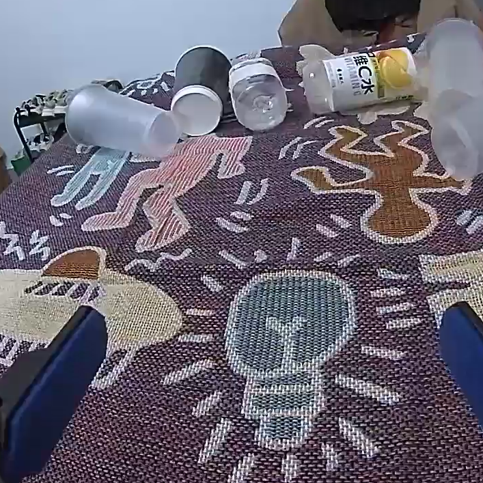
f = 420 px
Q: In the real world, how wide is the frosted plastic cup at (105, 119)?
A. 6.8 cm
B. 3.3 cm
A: A
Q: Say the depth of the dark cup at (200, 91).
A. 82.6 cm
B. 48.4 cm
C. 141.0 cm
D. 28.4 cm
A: B
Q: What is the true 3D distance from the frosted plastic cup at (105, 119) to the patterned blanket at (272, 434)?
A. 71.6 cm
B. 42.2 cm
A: B
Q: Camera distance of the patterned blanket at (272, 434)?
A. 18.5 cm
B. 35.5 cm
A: A
